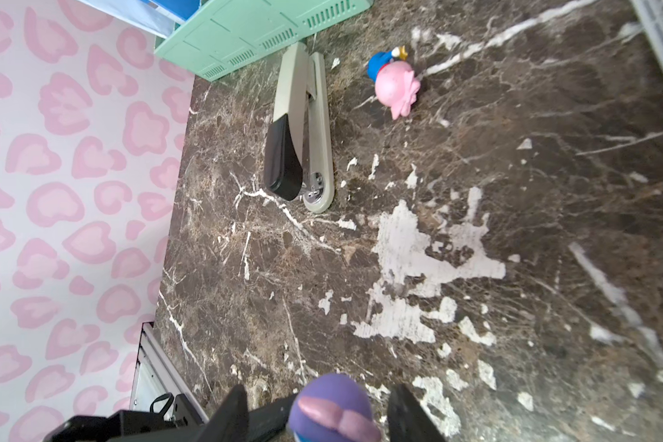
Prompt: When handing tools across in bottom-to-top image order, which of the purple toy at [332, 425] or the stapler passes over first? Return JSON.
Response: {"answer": "the purple toy"}

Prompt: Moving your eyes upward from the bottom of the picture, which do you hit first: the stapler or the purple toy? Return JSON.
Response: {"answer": "the purple toy"}

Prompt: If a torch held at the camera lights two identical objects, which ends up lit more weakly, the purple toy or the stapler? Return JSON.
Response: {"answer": "the stapler"}

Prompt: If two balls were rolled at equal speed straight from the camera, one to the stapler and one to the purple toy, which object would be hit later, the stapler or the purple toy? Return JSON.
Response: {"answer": "the stapler"}

